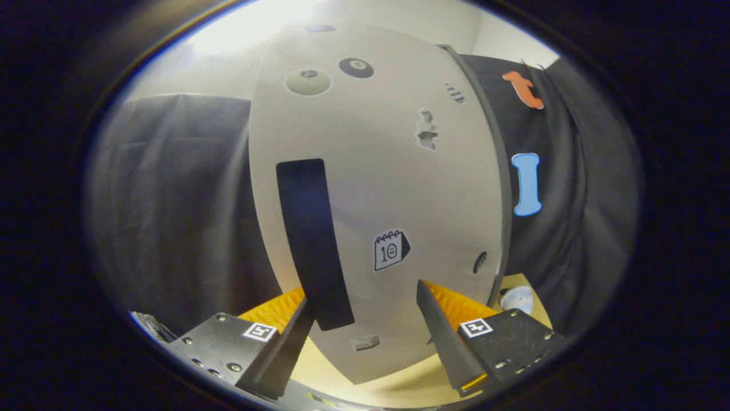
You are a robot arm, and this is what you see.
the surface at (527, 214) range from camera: 0.609 m
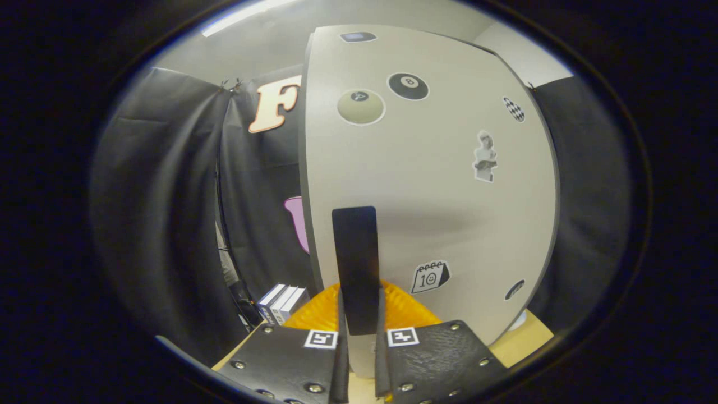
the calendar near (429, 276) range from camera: 0.171 m
